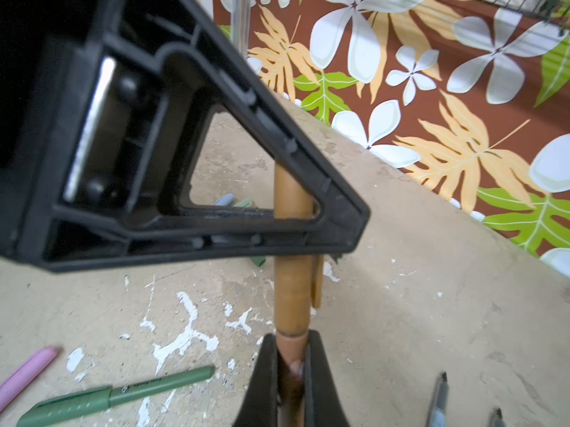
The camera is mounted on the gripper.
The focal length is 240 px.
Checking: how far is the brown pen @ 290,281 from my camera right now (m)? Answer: Its depth is about 0.077 meters.
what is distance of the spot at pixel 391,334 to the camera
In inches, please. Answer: The camera is 11.3 inches from the spot at pixel 391,334.
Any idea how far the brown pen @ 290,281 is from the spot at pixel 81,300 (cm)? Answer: Estimated: 27.6 centimeters.
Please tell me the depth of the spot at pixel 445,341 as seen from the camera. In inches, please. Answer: It's about 11.6 inches away.
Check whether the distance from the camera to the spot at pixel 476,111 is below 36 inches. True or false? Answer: True.
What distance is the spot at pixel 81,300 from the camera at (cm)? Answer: About 24.5 centimeters.
